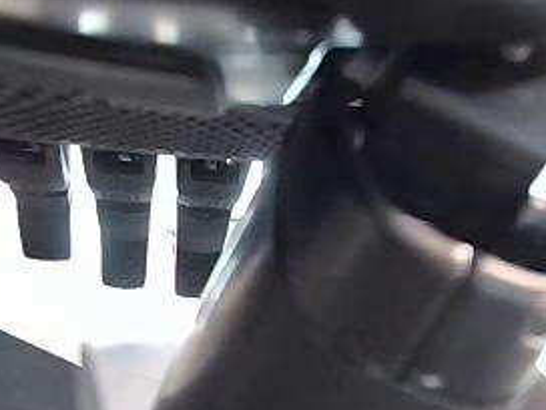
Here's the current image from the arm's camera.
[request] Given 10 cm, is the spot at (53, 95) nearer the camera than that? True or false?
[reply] True.
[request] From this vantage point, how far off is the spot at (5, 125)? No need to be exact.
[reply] It's about 8 cm away.
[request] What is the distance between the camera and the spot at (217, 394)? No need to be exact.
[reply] The camera is 7 cm from the spot at (217, 394).
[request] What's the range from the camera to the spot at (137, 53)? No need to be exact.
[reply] It's roughly 6 cm from the lens.
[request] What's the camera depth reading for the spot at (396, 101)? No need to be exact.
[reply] 6 cm, roughly.
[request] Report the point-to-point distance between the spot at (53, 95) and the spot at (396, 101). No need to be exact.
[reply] approx 4 cm
